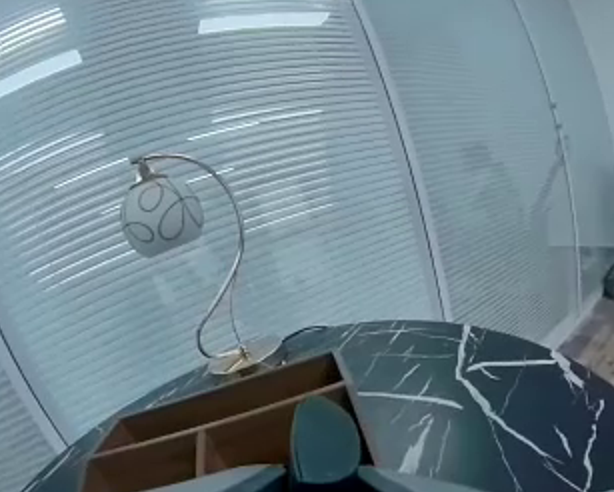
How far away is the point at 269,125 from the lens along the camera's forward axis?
0.699 metres

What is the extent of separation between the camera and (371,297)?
0.770 m

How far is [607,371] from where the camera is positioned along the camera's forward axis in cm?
86.7

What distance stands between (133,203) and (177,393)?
0.338 meters

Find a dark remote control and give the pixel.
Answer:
[325,483]

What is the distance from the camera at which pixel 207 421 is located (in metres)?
0.195

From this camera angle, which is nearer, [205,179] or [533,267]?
[205,179]

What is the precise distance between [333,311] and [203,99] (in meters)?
0.574

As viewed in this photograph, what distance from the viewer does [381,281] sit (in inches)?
30.85

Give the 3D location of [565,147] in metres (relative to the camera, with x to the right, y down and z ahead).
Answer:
(1.249, -0.561, 1.223)

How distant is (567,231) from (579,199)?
0.252 m

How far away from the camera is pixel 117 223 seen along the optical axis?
576 mm

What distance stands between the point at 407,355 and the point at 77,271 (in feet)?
2.082

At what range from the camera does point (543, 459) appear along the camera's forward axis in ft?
0.481

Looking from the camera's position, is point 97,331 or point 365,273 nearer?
point 97,331

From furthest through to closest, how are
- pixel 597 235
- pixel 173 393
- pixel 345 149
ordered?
pixel 597 235
pixel 345 149
pixel 173 393

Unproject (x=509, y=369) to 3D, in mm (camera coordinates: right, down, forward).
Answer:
(220, 124, 266)

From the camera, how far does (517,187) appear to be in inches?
40.48
